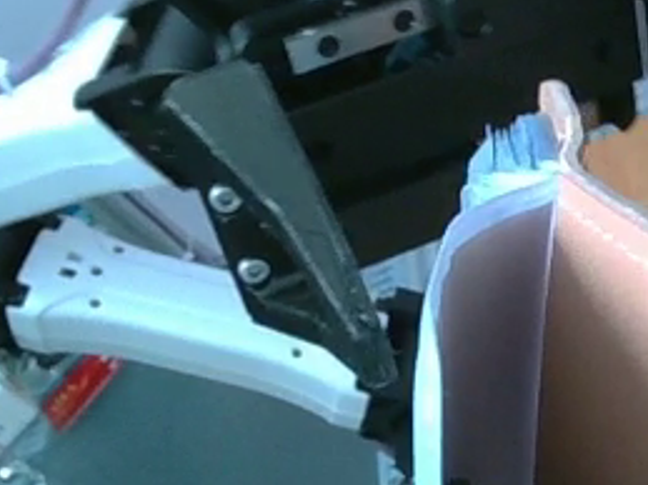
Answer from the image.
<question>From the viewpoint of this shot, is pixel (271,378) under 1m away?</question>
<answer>yes</answer>
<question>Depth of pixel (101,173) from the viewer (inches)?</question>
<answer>Maybe 16.2in.</answer>
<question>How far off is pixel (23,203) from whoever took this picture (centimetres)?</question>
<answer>44.7cm or so.</answer>
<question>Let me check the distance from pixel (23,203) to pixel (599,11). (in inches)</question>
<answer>Estimated: 11.6in.</answer>
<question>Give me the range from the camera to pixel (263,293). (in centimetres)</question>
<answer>Approximately 23.4cm.</answer>
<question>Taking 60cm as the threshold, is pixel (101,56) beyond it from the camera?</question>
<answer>no</answer>
